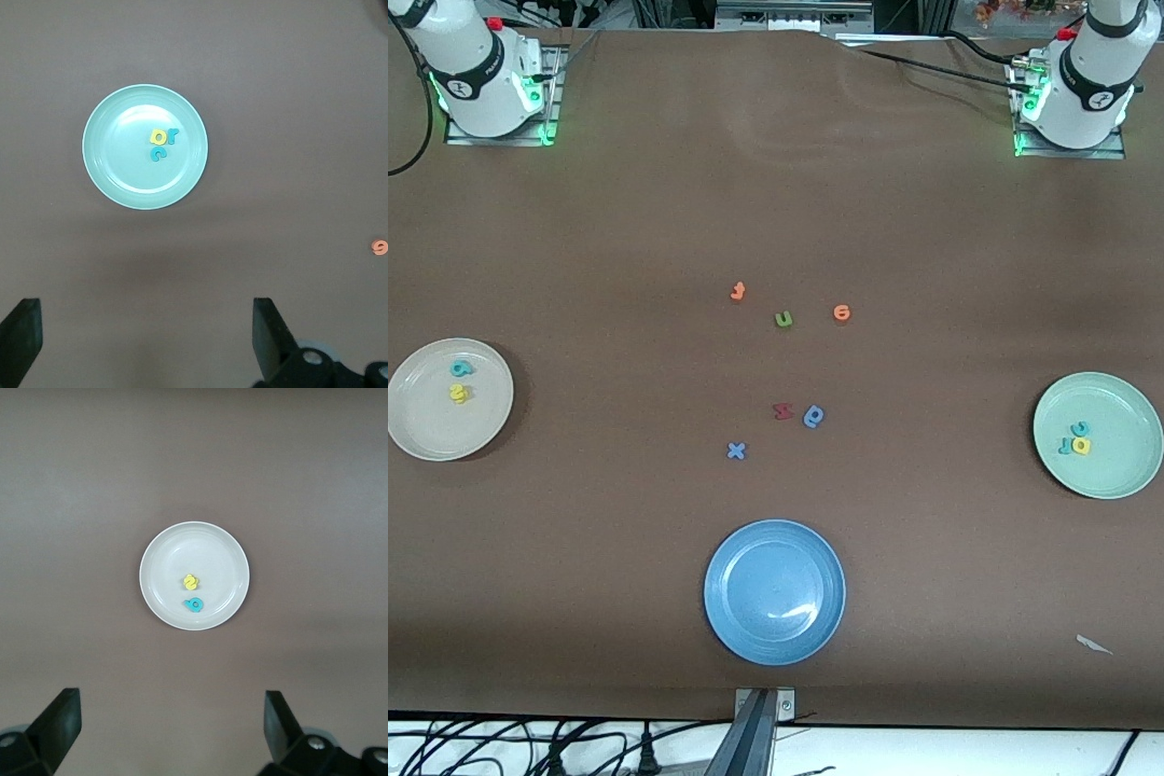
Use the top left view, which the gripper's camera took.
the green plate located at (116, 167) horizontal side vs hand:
left
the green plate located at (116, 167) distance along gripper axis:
16.8 in
